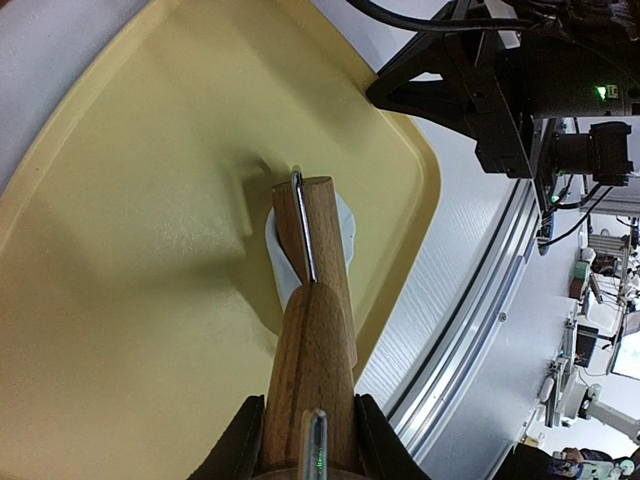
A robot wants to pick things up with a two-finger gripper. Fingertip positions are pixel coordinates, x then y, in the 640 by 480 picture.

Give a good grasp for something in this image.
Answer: [[73, 48], [118, 79]]

